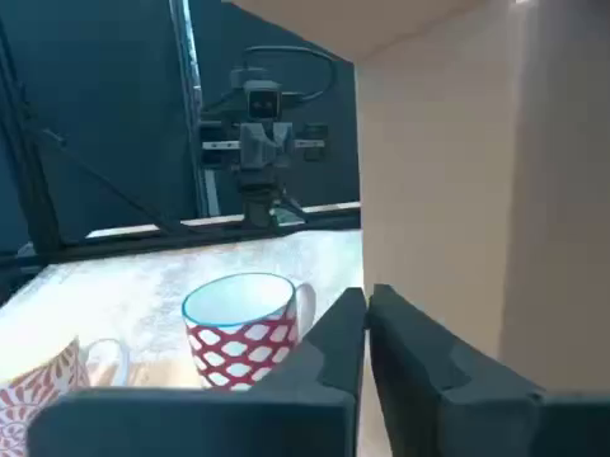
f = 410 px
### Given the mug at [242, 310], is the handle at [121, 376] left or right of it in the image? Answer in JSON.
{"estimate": "left"}

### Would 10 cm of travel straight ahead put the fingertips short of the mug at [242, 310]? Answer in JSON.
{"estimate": true}

